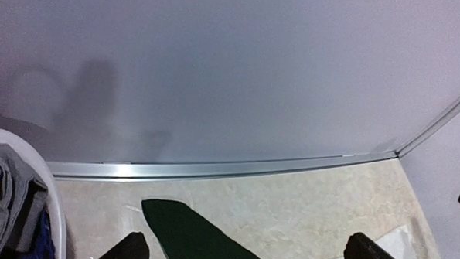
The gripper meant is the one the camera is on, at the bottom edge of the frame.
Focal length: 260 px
Forward gap along the gripper's pointing direction between gripper tips and the white plastic oval basket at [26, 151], in inches?

Approx. 3.1 inches

So is the white plastic oval basket left of the fingers, or right of them?

Left

